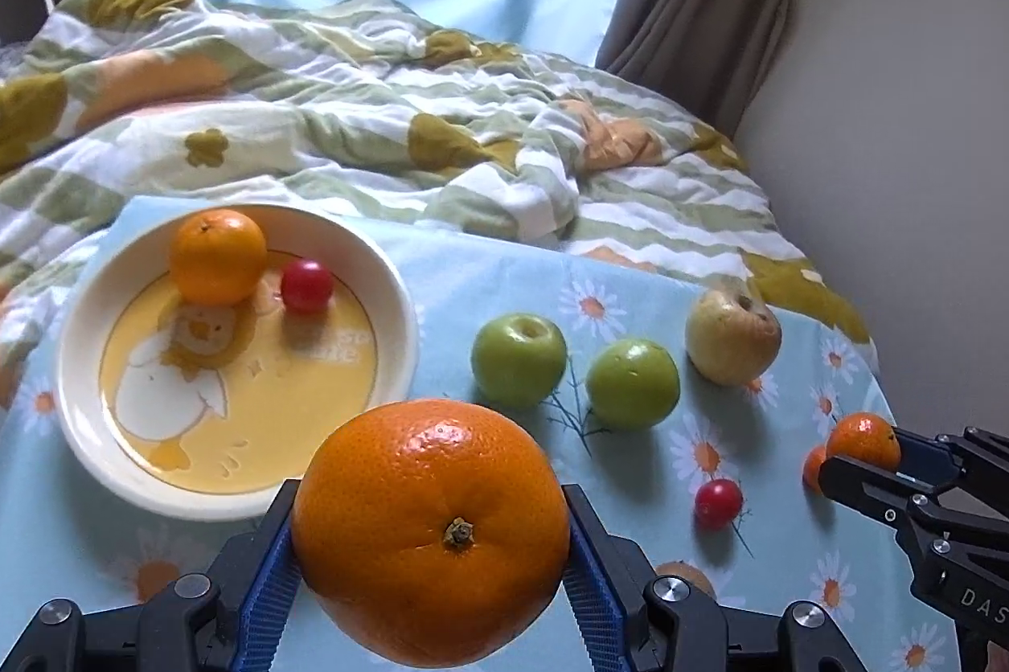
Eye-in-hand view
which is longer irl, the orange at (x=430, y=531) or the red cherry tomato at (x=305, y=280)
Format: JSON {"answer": "orange"}
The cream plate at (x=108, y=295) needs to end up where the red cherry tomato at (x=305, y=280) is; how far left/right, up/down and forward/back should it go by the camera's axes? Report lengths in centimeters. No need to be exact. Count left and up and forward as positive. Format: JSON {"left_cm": -12, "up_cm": 1, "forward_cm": 2}
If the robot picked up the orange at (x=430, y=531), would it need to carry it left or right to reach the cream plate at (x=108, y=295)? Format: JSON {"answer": "left"}
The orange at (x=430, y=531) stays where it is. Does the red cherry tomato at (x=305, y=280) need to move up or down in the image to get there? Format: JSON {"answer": "down"}
